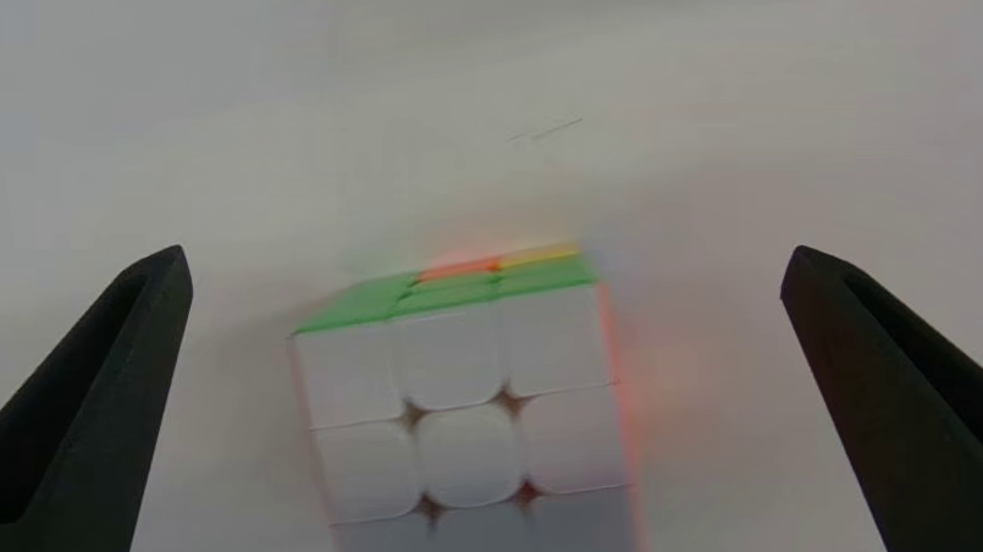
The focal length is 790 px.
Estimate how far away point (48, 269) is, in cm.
20.3
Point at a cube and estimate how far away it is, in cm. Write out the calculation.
Location: (469, 431)
Endpoints: (316, 455), (616, 408)
Span in pixels = √((616 - 316)² + (455 - 408)²) = 304 px
Real span ≈ 5.4 cm
Distance = focal length · real span / span in pixels = 790 · 5.4 / 304 = 14.0 cm
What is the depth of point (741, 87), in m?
0.176
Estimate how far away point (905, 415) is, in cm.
9.1
